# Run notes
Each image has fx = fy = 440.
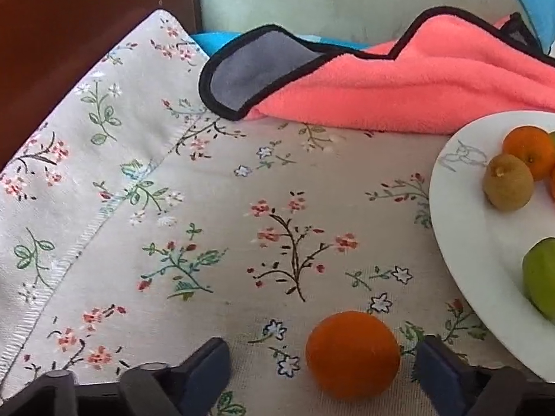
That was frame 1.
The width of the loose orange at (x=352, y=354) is 33 millimeters.
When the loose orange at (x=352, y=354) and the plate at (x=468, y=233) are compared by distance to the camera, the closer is the loose orange.
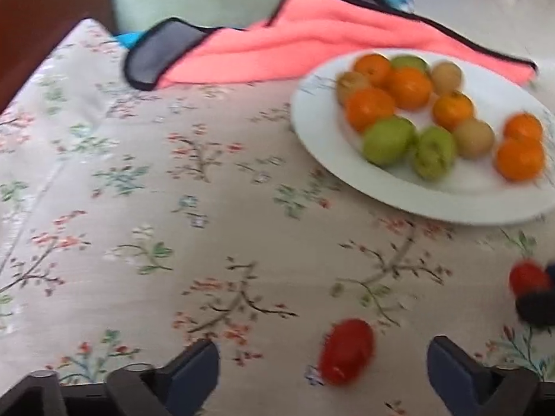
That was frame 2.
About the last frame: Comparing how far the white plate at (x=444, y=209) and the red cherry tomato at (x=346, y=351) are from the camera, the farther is the white plate.
